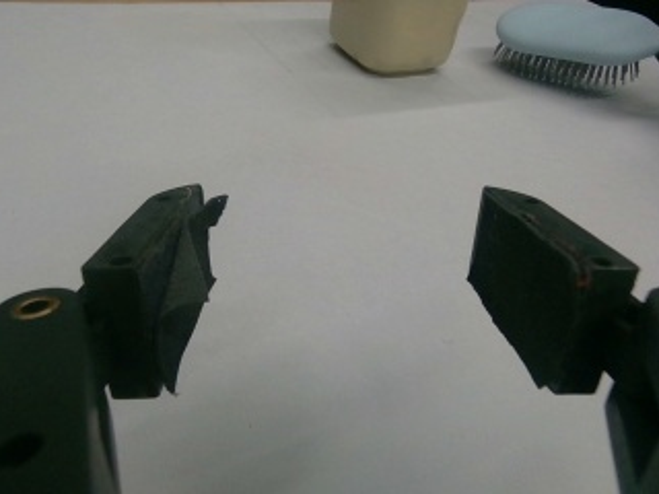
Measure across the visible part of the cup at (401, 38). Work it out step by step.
Real span ≈ 9.4 cm
Endpoints: (332, 38), (456, 38)
Apparent span = 456 − 332 = 124 px
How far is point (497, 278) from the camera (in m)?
0.100
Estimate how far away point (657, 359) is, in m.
0.065
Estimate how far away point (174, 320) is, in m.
0.087
